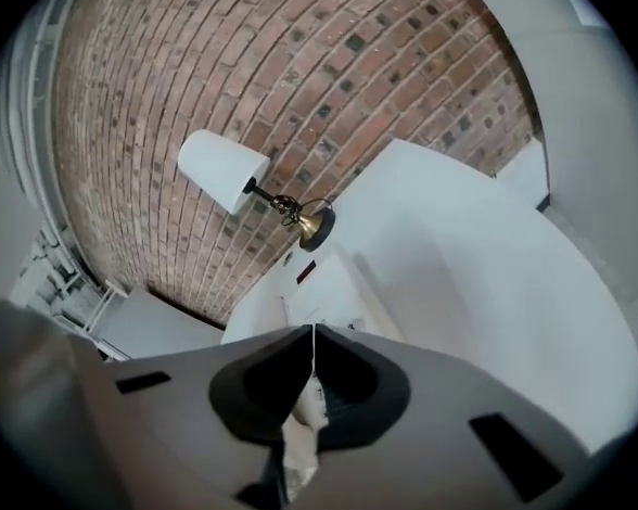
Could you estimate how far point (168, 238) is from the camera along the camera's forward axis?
596 millimetres

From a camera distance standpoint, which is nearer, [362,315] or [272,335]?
[272,335]

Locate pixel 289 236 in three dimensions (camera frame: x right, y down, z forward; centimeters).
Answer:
(-10.7, -6.8, 58.0)

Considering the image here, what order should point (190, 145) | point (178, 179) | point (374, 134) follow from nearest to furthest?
point (190, 145) → point (374, 134) → point (178, 179)

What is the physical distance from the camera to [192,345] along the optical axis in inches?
34.12

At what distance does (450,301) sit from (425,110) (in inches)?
18.65

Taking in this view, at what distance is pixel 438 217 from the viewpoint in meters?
0.166

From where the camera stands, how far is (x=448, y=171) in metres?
0.173

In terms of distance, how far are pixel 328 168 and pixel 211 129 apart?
351mm

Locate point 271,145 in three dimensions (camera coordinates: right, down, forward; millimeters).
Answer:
(-125, -290, 375)

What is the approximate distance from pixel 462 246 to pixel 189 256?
0.939 metres

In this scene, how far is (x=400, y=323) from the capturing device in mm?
153

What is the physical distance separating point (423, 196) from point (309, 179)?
1.073ft

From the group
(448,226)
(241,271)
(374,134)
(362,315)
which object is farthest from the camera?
(241,271)

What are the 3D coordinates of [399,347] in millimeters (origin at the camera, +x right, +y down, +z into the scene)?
(40, 46, 72)

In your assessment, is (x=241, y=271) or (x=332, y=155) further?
(x=241, y=271)

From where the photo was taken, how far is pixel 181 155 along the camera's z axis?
0.779ft

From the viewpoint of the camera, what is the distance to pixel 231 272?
2.415ft

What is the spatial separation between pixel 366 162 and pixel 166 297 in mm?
1597

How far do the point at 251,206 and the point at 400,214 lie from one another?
1.484 feet

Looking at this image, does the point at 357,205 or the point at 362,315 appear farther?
the point at 357,205

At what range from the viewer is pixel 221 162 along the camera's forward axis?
0.850 feet

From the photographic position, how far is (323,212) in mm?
407
